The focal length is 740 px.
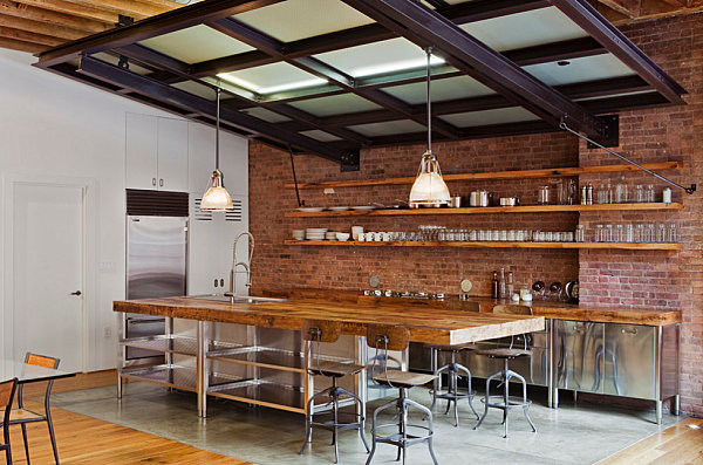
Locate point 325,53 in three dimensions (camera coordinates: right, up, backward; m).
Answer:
(-0.22, 1.53, -6.28)

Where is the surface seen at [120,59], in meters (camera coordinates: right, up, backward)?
(-2.24, 1.68, -7.13)

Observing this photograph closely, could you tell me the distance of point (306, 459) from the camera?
5.30m

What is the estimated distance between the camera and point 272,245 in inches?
415

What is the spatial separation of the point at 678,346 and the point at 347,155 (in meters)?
4.68

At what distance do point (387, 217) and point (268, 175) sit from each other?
2164 millimetres

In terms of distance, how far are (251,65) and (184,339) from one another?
9.44 ft

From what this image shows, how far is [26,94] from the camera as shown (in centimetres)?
816

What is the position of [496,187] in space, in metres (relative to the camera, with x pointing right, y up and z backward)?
(1.62, 0.50, -8.27)

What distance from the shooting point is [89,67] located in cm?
684

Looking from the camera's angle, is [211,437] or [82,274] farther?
[82,274]

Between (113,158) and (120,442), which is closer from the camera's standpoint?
(120,442)

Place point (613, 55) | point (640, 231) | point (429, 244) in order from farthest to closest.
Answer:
point (429, 244) → point (640, 231) → point (613, 55)

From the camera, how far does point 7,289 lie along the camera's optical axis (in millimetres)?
8016

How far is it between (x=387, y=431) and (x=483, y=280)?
272 centimetres

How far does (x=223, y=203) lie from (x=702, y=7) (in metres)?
4.50

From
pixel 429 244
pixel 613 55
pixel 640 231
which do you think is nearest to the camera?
pixel 613 55

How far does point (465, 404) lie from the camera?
7.25 meters

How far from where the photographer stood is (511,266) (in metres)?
8.11

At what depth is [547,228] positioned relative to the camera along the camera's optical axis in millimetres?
7883

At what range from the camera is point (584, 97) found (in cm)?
670

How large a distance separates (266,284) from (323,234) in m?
1.40

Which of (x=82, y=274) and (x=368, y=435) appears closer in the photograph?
(x=368, y=435)
